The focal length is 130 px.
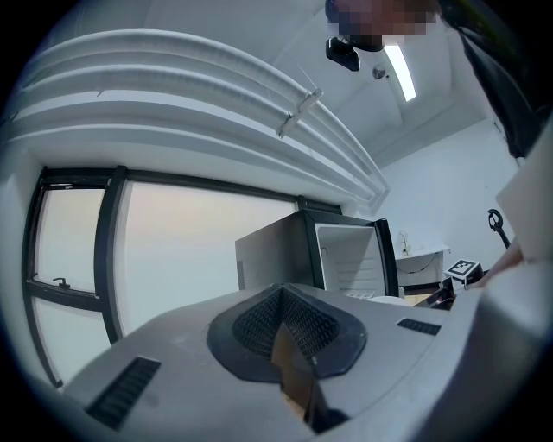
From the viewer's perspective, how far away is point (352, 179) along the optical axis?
1665 millimetres

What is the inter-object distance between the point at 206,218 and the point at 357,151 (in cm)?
148.7

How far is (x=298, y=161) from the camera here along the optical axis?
1.23 meters

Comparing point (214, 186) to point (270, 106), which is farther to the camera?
point (214, 186)

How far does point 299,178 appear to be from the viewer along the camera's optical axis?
3.796 feet

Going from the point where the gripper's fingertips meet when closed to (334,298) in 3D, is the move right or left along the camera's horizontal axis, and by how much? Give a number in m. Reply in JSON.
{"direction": "right", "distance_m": 0.031}

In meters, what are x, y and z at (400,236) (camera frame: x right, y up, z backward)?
(2.198, -0.279, -1.856)

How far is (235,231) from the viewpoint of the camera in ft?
3.27

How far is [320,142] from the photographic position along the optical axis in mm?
965

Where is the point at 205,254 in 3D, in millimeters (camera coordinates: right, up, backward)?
(-509, -232, -817)

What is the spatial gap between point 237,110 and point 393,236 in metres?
2.90

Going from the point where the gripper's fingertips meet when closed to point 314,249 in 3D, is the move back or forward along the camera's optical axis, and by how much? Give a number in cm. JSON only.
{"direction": "forward", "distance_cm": 7.7}

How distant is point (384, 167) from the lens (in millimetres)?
2189

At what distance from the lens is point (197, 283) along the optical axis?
730 millimetres

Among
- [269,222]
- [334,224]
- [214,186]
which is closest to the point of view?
[334,224]

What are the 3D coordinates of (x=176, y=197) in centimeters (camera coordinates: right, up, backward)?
(-73.9, 17.1, -79.6)

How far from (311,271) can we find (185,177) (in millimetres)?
1066

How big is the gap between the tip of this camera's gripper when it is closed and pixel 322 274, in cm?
9.7

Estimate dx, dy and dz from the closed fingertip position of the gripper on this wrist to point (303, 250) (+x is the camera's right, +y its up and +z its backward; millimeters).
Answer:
(29, 8, -80)

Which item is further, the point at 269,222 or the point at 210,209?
the point at 269,222

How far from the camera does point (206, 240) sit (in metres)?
0.85

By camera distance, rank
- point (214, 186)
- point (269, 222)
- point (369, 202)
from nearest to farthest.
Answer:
point (214, 186), point (269, 222), point (369, 202)

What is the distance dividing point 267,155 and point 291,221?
3.144 ft

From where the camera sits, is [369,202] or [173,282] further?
[369,202]

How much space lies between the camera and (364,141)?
229.7 cm

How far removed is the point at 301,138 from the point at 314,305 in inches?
43.13

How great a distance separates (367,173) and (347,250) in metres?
1.70
